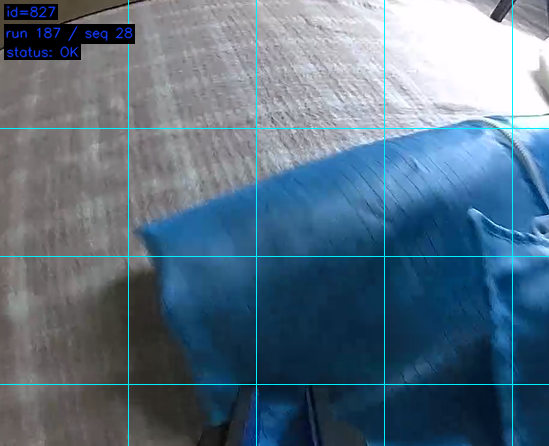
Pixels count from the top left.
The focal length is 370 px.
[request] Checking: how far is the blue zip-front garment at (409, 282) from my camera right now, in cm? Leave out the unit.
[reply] 11.7
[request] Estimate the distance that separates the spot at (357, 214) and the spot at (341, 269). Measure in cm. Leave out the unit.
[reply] 1.9
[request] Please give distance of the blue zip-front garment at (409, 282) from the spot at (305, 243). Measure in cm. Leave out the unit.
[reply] 3.7
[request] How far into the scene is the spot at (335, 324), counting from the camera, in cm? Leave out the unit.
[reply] 11.3
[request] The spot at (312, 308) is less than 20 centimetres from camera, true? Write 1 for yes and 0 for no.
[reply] 1
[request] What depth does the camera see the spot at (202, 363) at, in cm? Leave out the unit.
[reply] 11.0
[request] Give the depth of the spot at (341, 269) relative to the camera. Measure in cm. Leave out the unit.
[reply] 11.5
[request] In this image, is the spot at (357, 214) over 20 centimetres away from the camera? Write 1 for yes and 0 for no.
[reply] 0
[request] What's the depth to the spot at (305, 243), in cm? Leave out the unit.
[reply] 11.6
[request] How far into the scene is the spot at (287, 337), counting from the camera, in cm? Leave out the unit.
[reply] 11.2
